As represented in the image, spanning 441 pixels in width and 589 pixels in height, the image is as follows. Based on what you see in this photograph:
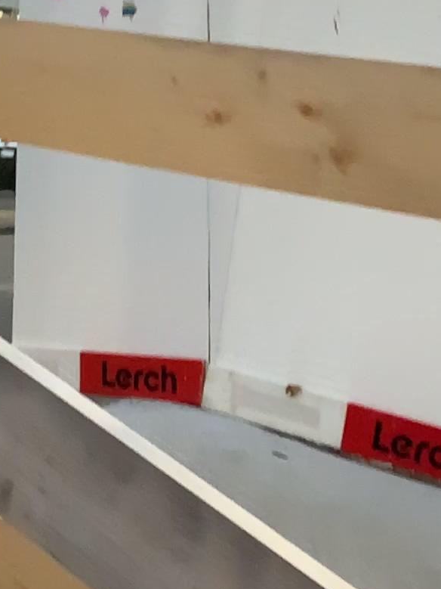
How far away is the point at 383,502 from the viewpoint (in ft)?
11.1

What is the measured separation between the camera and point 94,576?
97cm

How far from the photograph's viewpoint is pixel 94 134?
1.19 meters

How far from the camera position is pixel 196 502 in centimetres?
96

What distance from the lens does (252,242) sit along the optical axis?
3.95m

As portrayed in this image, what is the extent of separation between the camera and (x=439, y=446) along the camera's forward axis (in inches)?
143

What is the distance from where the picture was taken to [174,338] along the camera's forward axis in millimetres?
4088

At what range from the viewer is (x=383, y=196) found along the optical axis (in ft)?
3.47

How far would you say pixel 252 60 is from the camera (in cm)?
112
